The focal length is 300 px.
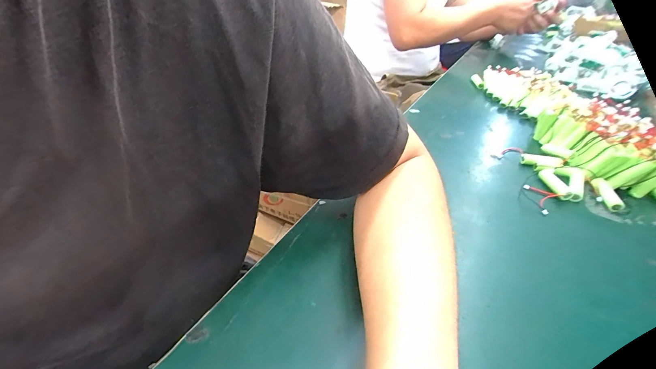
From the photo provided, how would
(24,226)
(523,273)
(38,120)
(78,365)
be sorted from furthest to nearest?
(523,273) → (78,365) → (24,226) → (38,120)

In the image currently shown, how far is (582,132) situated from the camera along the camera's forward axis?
1.414 feet

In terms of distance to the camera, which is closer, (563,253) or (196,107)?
(196,107)

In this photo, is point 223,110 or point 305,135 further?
point 305,135

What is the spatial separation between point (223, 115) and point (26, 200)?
107mm

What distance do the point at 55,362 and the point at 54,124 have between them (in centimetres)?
17.5

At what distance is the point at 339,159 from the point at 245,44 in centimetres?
11.1

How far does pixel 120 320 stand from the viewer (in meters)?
0.23

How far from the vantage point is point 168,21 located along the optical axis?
151 millimetres

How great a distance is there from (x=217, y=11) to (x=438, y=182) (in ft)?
0.72

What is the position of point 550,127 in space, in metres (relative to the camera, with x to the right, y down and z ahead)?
(0.354, -0.090, 0.478)

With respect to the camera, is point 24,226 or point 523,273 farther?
point 523,273

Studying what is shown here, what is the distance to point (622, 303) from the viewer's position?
0.27 m

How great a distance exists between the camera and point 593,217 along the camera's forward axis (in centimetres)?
35.6

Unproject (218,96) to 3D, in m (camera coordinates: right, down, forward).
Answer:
(-0.066, -0.053, 0.181)

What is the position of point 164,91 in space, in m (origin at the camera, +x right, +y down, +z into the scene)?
(-0.093, -0.053, 0.170)

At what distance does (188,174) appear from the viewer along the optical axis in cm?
20.6

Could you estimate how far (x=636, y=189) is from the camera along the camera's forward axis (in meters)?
0.38

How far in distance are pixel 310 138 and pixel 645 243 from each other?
371mm

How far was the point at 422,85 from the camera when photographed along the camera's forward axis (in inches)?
35.19

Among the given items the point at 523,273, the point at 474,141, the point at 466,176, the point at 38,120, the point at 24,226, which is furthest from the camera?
the point at 474,141

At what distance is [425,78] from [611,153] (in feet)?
1.91

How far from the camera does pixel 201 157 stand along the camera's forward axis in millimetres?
201
